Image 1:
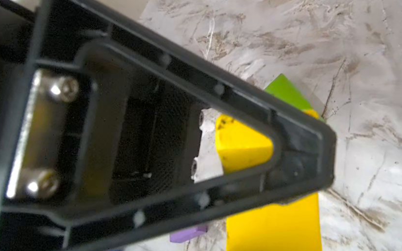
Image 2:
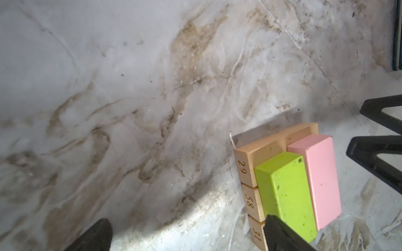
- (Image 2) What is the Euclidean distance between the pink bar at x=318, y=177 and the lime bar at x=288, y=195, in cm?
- Approx. 3.1 cm.
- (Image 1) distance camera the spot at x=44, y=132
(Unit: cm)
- Approx. 9.2 cm.
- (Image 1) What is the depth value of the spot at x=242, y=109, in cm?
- Approx. 9.0 cm.
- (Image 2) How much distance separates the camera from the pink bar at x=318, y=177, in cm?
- Approx. 12.4 cm.
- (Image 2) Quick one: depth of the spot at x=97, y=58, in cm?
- Approx. 8.9 cm.
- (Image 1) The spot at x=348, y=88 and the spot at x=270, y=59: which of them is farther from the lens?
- The spot at x=270, y=59.
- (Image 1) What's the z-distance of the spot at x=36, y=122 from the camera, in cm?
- Approx. 9.0 cm.
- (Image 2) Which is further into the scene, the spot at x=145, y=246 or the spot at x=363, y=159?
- The spot at x=363, y=159.
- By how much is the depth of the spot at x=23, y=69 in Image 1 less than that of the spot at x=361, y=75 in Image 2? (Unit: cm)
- 10.6 cm.
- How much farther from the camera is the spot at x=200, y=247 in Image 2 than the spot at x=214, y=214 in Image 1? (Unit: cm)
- 3.1 cm.
